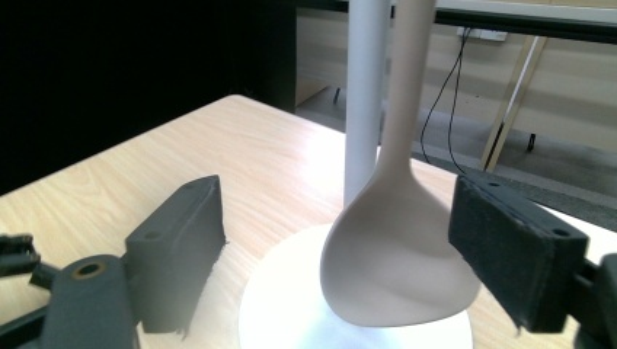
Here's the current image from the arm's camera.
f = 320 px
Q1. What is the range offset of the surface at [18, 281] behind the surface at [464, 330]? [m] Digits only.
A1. 0.076

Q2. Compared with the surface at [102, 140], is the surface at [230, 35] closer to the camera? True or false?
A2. false

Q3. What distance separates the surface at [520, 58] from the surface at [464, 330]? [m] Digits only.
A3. 1.253

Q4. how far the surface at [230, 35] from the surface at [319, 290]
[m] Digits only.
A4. 1.469

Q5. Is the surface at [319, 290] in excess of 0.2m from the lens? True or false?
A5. true

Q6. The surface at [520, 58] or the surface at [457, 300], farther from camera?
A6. surface at [520, 58]

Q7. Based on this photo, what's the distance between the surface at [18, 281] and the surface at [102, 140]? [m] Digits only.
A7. 0.999

